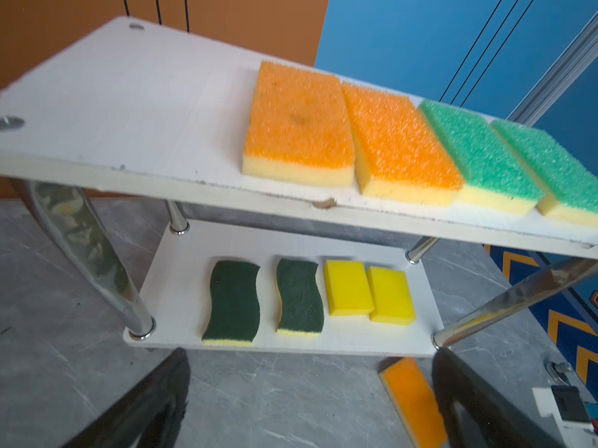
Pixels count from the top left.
How far in the gripper's pointing direction does the orange-topped sponge at (299, 140) lie beyond the fingertips? I need it in cm.
9.1 cm
how much do we translate the arm in the plane perpendicular to the gripper's axis to target the metal leg at (58, 204)
I need it in cm.
left by 16.1 cm and up by 2.4 cm
How far should I advance the hand so its fingertips are level with the metal leg at (58, 204)? I need it in cm.
8.8 cm
